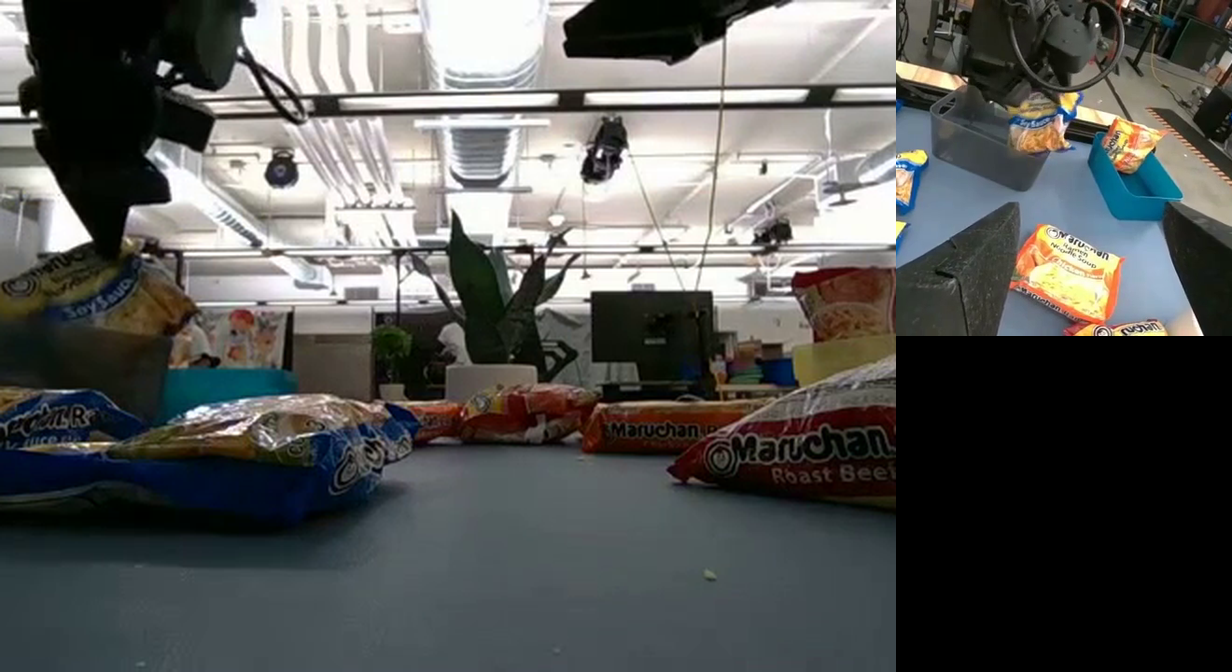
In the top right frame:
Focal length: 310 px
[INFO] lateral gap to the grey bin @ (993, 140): Left by 12.5 centimeters
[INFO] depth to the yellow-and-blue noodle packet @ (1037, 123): 44.4 centimeters
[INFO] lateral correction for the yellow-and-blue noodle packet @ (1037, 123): Left
